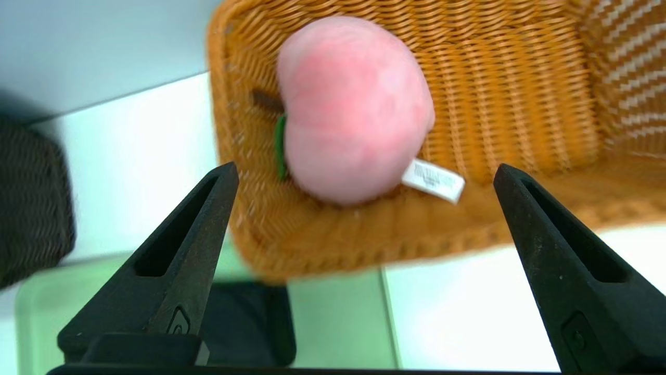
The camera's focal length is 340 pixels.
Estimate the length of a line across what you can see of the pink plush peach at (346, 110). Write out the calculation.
Real span: about 10.1 cm
Endpoints: (285, 116), (432, 102)
Span in the image = sqrt((432 - 285)^2 + (116 - 102)^2) = 148 px
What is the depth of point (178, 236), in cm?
8.8
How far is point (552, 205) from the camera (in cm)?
9.5
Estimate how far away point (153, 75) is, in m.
0.33
